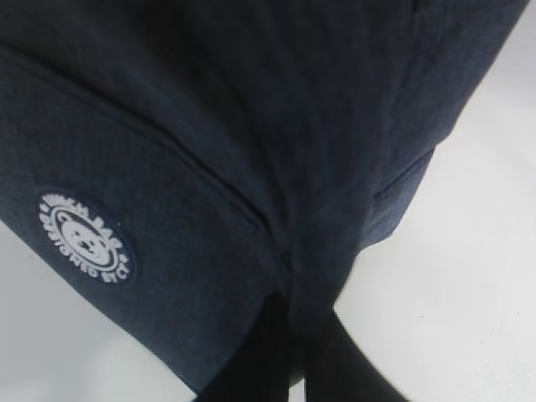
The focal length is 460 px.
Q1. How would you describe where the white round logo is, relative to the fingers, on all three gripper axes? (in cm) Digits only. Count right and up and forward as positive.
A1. -6.4, 1.6, 2.9

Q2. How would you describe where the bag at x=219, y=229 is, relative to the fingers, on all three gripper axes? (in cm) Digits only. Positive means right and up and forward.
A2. -2.0, 3.1, 0.3

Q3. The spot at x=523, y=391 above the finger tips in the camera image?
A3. no

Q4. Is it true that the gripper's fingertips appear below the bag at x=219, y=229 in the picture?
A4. yes

